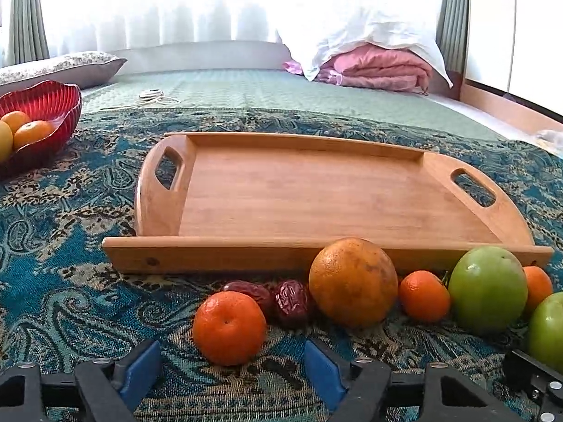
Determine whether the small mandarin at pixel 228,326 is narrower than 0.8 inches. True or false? False.
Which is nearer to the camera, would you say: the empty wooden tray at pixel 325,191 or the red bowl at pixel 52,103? Measured from the camera, the closer of the empty wooden tray at pixel 325,191 and the red bowl at pixel 52,103 is the empty wooden tray.
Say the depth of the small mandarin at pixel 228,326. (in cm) The small mandarin at pixel 228,326 appears at a camera distance of 15.6 centimeters.
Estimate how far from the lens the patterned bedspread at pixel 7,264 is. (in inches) From the lens, the patterned bedspread at pixel 7,264 is about 9.0 inches away.
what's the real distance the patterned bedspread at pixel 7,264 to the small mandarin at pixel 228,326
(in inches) The patterned bedspread at pixel 7,264 and the small mandarin at pixel 228,326 sit about 7.6 inches from each other.
